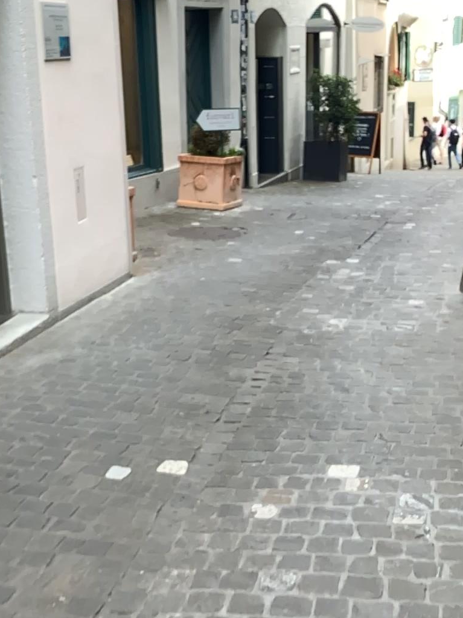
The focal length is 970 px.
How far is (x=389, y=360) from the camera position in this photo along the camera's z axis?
478 centimetres

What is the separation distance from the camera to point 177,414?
13.6 feet

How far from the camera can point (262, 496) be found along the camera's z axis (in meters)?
3.35

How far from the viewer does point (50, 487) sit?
3.43 m

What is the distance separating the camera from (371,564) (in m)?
2.84

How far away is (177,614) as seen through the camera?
2.65 metres

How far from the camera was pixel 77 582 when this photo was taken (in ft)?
9.27

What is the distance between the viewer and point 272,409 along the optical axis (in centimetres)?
418
